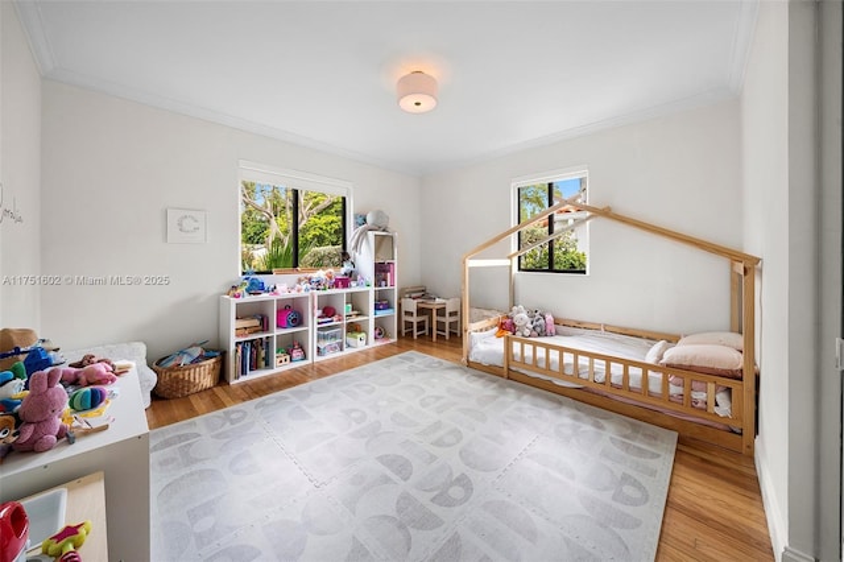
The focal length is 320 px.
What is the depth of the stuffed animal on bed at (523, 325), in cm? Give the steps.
Edge pixels: (522, 311), (522, 337)
True span ≈ 28.8 cm
Span in the image = 337 − 311 = 26 px
Depth = focal length × true span / span in the image = 320 × 28.8 / 26 = 354.5 cm
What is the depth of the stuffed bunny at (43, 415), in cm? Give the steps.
Edge pixels: (42, 370), (39, 452)
True span ≈ 24.5 cm
Span in the image = √((42 − 39)² + (452 − 370)²) = 82 px
Depth = focal length × true span / span in the image = 320 × 24.5 / 82 = 95.6 cm
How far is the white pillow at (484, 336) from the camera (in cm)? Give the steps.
Edge pixels: (468, 337), (496, 332)
True span ≈ 31.3 cm
Span in the image = √((496 − 468)² + (337 − 332)²) = 28 px
Depth = focal length × true span / span in the image = 320 × 31.3 / 28 = 357.7 cm
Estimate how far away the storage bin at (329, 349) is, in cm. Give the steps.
Edge pixels: (317, 350), (342, 346)
True span ≈ 30.7 cm
Span in the image = √((342 − 317)² + (350 − 346)²) = 25 px
Depth = focal length × true span / span in the image = 320 × 30.7 / 25 = 393.0 cm
